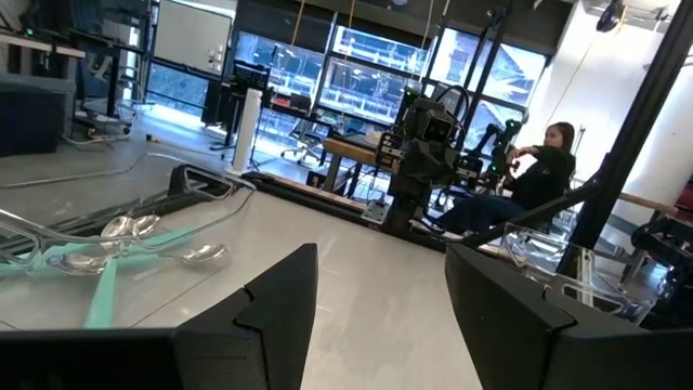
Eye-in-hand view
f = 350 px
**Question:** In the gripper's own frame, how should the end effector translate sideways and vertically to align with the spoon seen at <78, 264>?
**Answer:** left 28.5 cm, then down 12.7 cm

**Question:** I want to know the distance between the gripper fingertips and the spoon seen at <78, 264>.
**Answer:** approx. 37.5 cm

